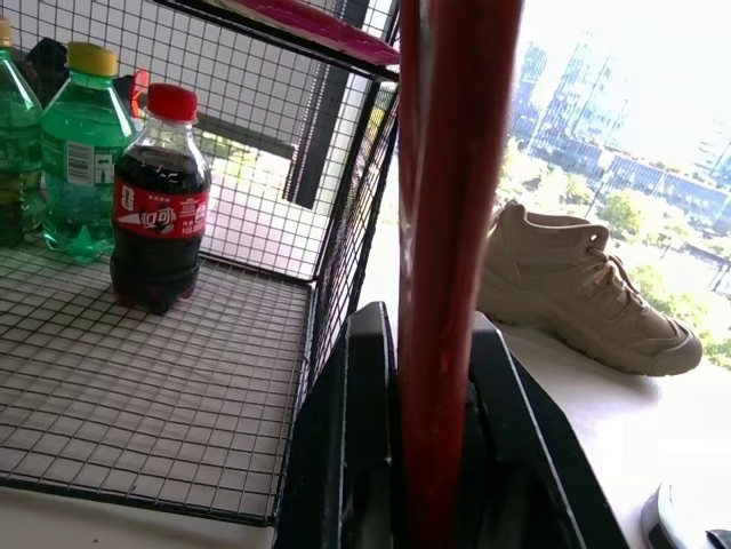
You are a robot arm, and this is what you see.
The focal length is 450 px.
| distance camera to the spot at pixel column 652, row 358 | 0.46 m |
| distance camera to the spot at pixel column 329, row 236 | 0.41 m |
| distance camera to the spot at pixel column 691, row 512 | 0.29 m |
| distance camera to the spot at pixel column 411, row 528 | 0.06 m |
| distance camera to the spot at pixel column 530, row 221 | 0.49 m |
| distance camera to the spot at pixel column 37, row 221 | 0.32 m |
